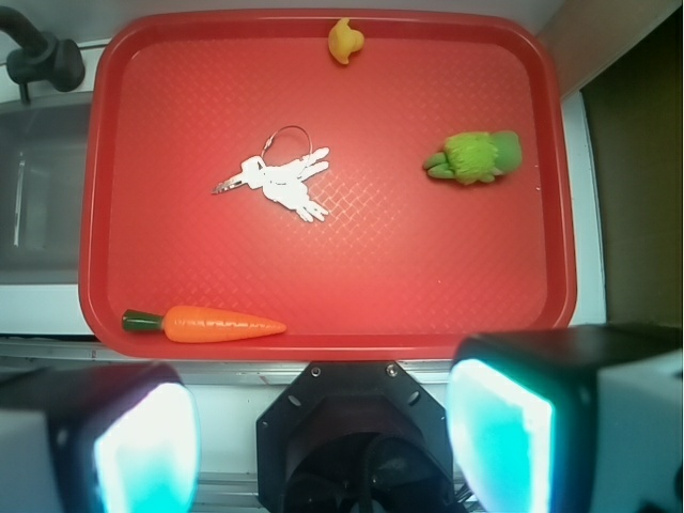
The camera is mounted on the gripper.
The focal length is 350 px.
Distance from camera to the tray located at <428, 299>: does it exceed 50 cm? True or false?
False
Checking: how far is the green animal located at <475, 156> from my camera right now in centimeters?
27.6 cm
Find the distance between the green animal located at <475, 156> and the tray located at <428, 299>. [centimeters]
12.2 cm
Camera-to-point <339, 40> range in centimeters?
29.5 cm
Which of point <299, 436> or point <187, 274> is the shorter distance from the camera?
Point <299, 436>
Camera-to-point <44, 45> range in centimeters?
28.1 cm
Camera-to-point <238, 161> range in centimeters?
30.5 cm
Camera-to-point <429, 277> range in centimeters?
29.9 cm
